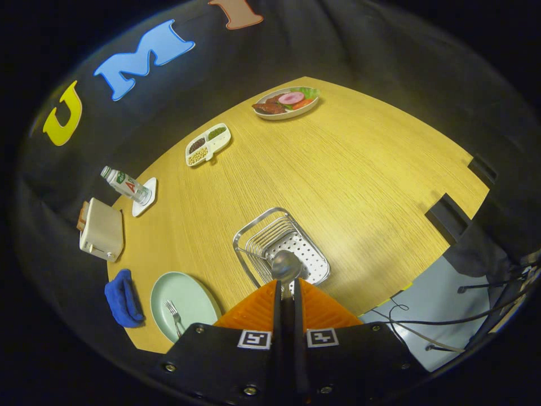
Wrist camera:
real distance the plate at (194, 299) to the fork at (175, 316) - 8.1cm
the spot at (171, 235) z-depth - 39.5cm
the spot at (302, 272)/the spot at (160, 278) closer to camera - the spot at (302, 272)
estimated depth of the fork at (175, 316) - 26.3cm
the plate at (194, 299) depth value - 27.0cm
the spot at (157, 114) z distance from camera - 52.9cm
